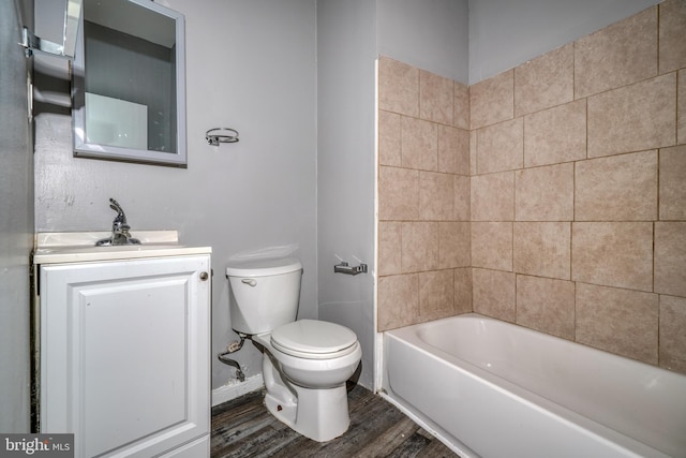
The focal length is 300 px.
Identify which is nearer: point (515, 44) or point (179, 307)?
point (179, 307)

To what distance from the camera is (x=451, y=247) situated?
1.91 m

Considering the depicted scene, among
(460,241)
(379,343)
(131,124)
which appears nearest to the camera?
(131,124)

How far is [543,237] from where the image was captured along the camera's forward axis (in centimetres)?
161

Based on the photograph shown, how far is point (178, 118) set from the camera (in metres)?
1.49

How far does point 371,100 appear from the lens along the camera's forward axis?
1630mm

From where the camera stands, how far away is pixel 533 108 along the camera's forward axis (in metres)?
1.64

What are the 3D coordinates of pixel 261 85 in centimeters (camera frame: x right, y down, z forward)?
(-48, -84, 177)

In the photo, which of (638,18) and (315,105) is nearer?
(638,18)

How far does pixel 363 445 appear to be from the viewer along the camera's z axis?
131cm

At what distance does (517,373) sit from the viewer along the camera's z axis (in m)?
1.62

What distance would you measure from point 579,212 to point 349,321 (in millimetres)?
1309

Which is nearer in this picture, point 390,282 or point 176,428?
point 176,428

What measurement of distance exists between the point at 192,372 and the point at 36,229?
2.75 ft

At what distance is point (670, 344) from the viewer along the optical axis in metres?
1.21

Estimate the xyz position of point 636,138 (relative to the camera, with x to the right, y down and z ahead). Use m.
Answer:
(1.24, -0.38, 1.28)

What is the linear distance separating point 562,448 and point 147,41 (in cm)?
230

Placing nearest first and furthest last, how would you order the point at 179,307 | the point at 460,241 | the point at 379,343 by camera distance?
the point at 179,307
the point at 379,343
the point at 460,241

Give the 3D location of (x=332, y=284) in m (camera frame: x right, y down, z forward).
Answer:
(-0.06, 0.35, 1.92)

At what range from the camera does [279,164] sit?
1.85 m

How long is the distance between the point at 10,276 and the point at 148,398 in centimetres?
67

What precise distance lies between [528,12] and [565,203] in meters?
1.07

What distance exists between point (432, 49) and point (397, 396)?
78.3 inches
